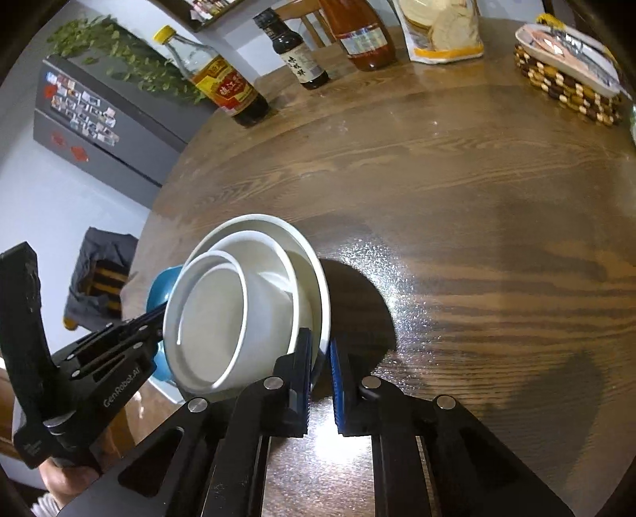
How much distance separates the camera from point [250, 403]?
[A] 66 mm
[B] 31 mm
[C] 14 mm
[D] 143 mm
Answer: A
Give me the depth of point [407, 82].
[A] 213 mm
[B] 376 mm
Answer: A
Please tell me the depth of point [200, 95] as seen from the camera.
[A] 1951 mm
[B] 979 mm
[C] 3888 mm
Answer: B
